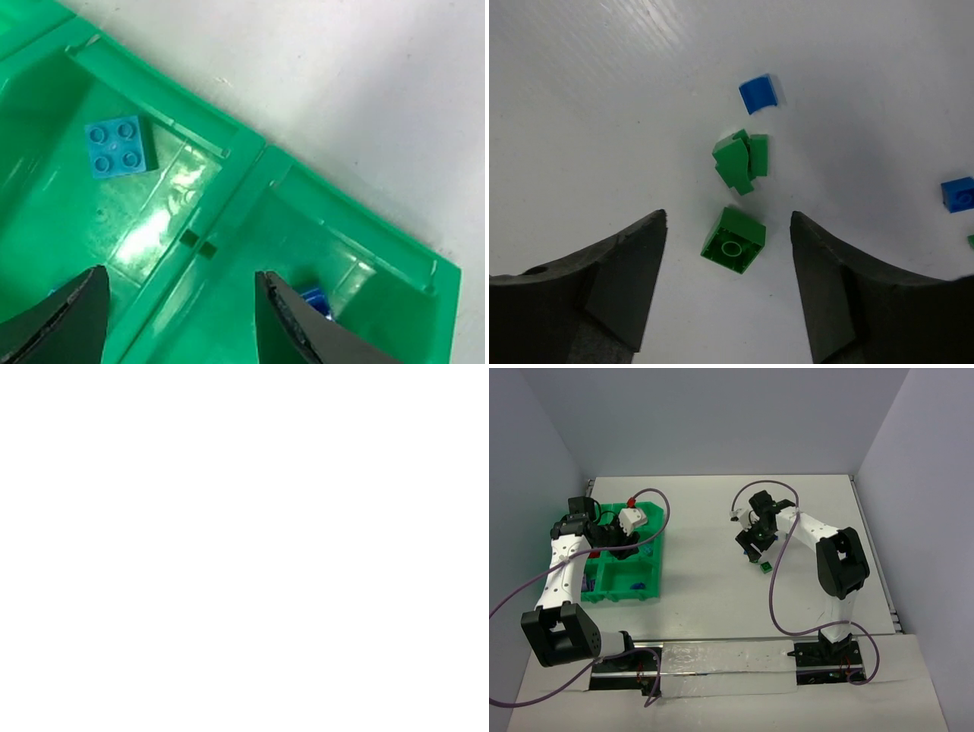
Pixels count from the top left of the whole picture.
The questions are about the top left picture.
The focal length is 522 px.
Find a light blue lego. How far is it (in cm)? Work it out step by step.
Position in the image: (120, 146)
Endpoints: (114, 118), (124, 174)
Apparent size = √((124 − 114)² + (174 − 118)²) = 57 px
Real size ≈ 3.1 cm
Depth = focal length × real size / apparent size = 522 × 3.1 / 57 = 28.4 cm
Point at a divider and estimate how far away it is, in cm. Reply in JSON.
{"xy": [216, 209], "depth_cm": 23.0}
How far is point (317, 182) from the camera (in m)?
0.266
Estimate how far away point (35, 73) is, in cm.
24.6
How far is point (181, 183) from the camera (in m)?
0.305
